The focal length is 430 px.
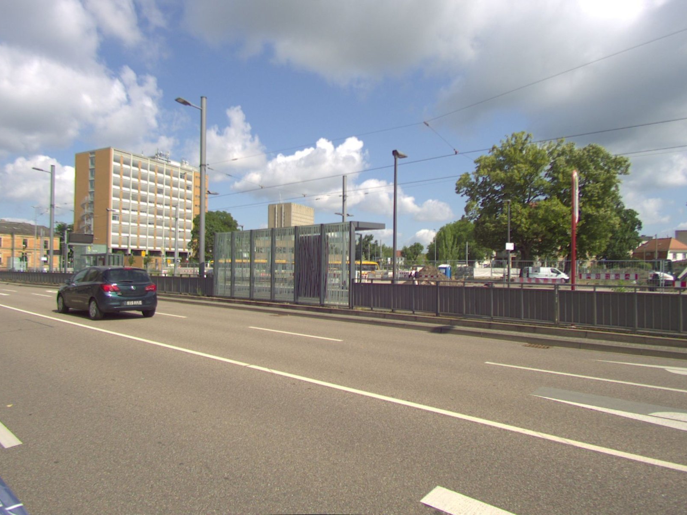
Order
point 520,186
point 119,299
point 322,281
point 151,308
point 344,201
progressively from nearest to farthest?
point 119,299 < point 151,308 < point 322,281 < point 344,201 < point 520,186

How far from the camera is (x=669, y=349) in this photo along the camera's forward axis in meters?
8.30

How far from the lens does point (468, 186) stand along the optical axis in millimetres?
67409

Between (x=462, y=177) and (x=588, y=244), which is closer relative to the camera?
(x=588, y=244)

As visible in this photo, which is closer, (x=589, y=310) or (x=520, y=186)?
(x=589, y=310)

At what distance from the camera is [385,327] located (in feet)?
38.7

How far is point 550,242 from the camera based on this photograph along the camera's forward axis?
61133 mm

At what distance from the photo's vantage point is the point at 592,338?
9221 millimetres

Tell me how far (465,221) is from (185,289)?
166ft

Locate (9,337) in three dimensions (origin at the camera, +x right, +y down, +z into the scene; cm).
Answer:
(-714, 165, 876)

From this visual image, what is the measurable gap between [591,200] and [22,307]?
61.4 meters

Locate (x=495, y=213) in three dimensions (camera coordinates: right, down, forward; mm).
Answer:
(22738, -6491, 65611)

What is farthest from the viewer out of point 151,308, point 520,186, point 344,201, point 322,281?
point 520,186

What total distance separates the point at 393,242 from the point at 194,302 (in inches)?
399

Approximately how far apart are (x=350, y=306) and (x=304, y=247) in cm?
279

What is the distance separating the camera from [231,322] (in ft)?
40.2

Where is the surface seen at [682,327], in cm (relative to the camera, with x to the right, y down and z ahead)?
(639, 129, 850)

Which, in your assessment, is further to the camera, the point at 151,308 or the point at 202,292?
the point at 202,292

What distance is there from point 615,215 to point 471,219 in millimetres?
17123

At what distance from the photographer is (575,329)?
953 centimetres

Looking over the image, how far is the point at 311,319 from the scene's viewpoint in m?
13.5

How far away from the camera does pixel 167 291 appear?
11.4 m

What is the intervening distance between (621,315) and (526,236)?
170ft
